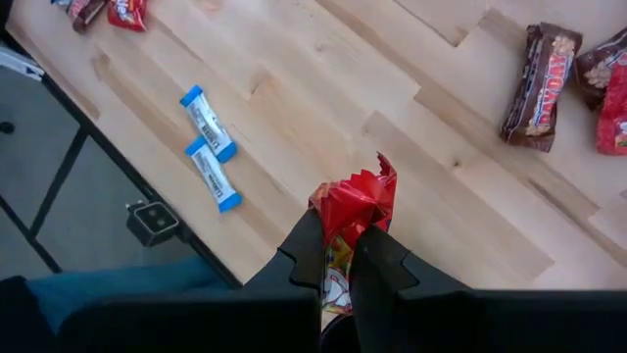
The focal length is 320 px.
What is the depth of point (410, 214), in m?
0.33
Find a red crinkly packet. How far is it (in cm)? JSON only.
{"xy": [355, 200], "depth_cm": 11.1}
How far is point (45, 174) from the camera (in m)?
1.84
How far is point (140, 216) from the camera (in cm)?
39.4
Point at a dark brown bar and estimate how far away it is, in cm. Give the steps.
Pixel: (538, 68)
Edge pixels: (525, 146), (556, 26)
Size in the image = sqrt((556 - 525)^2 + (146 - 26)^2) = 124 px
Actual size ≈ 9.6 cm
Depth = focal length * actual size / size in the image = 320 * 9.6 / 124 = 24.8 cm
